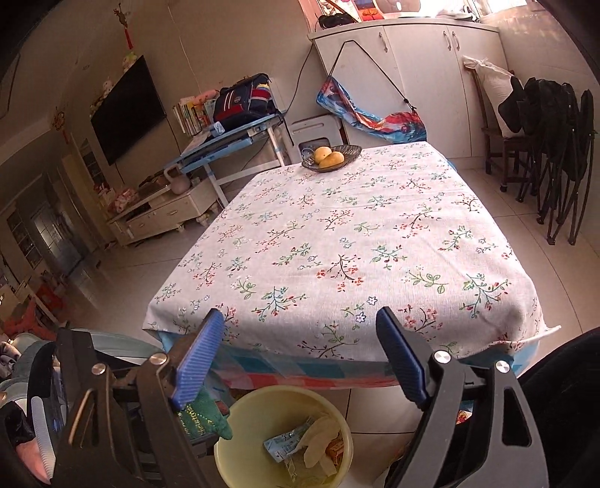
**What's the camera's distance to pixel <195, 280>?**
32.1 cm

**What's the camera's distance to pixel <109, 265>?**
213.5 cm

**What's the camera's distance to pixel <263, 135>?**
127.7 cm

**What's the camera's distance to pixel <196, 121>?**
137.9 cm

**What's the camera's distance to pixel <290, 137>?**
129.4 cm

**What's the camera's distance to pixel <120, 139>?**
166.3 cm

